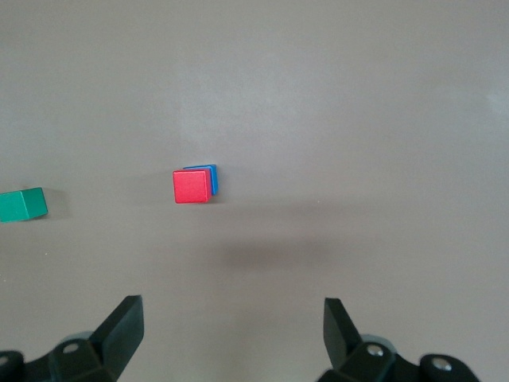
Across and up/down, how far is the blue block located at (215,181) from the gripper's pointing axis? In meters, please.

Left 0.057 meters, up 0.036 meters.

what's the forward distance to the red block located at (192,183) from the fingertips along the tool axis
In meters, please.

0.300 meters.

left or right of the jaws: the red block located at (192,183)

Left.

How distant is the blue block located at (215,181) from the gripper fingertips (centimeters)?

37.7 centimeters.

